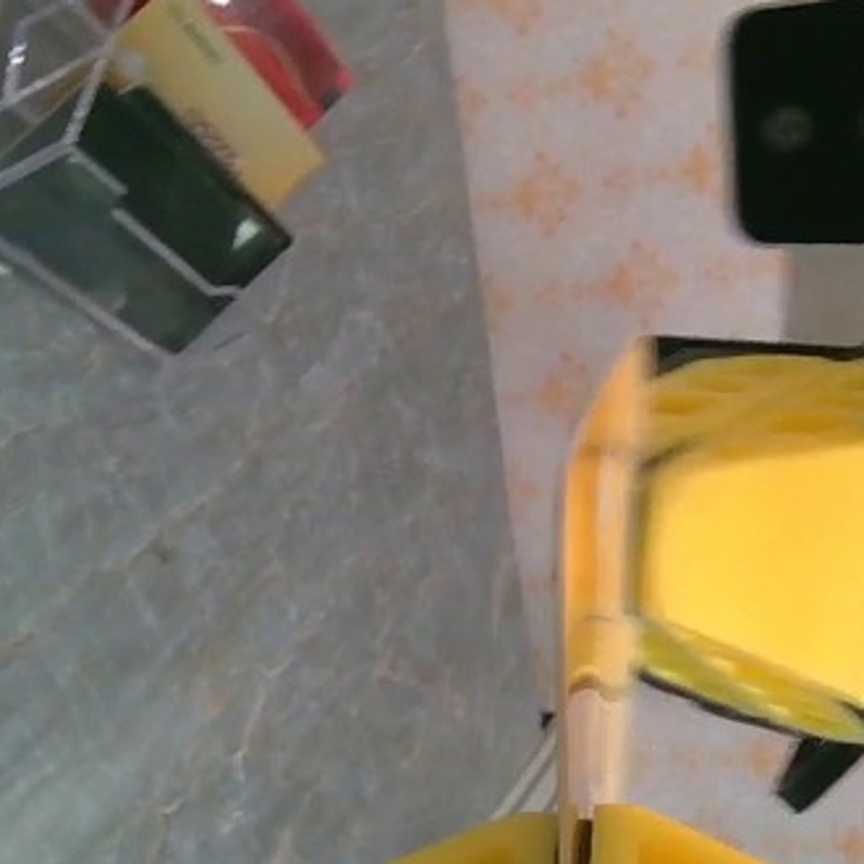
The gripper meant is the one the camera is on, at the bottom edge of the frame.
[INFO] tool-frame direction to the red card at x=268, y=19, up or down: up
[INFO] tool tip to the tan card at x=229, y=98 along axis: 289 mm
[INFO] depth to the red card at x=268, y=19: 350 mm
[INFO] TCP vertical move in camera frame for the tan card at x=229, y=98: up
